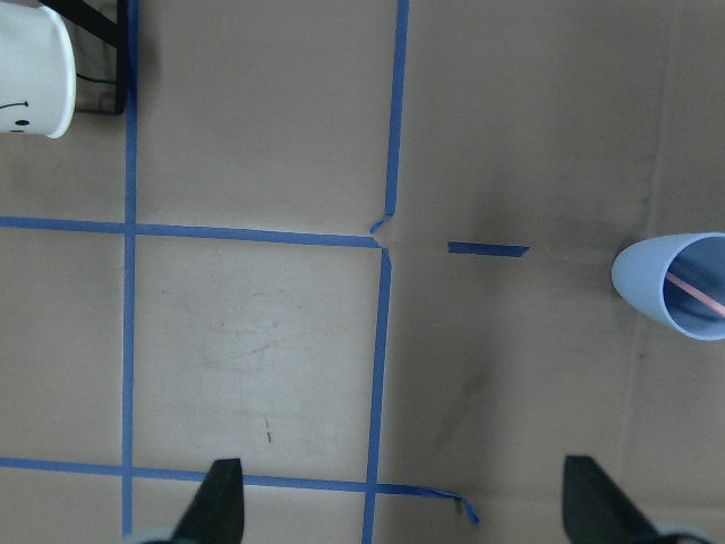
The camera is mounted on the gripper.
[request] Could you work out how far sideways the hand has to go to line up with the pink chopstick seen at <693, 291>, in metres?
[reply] 0.266 m right, more or less.
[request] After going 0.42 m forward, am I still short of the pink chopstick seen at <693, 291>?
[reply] No.
